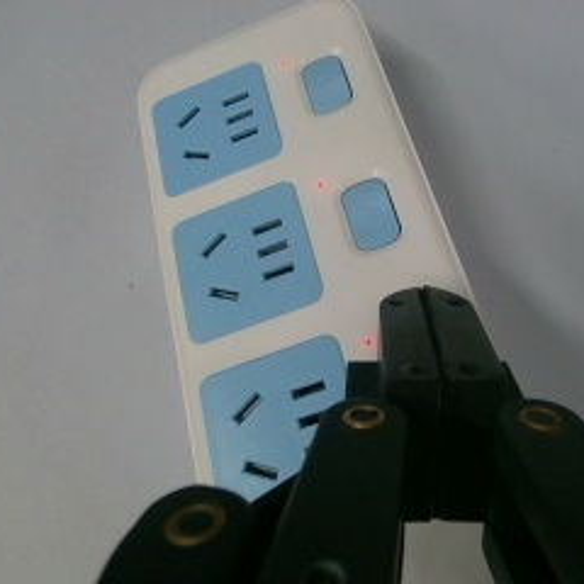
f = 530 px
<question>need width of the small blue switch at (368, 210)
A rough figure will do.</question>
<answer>0.01 m.</answer>
